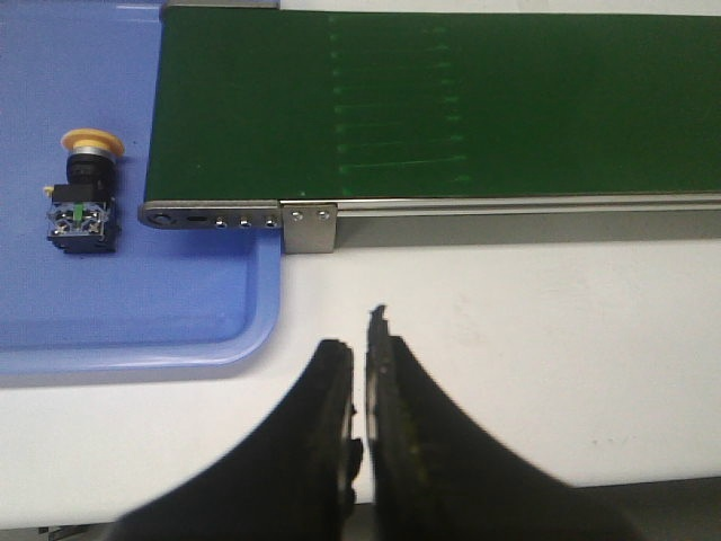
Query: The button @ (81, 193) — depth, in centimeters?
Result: Somewhere near 35.4 cm.
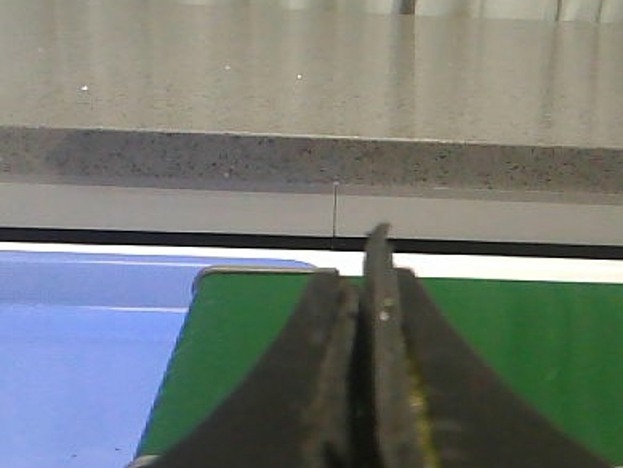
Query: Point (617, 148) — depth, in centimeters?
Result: Somewhere near 56.6 cm.
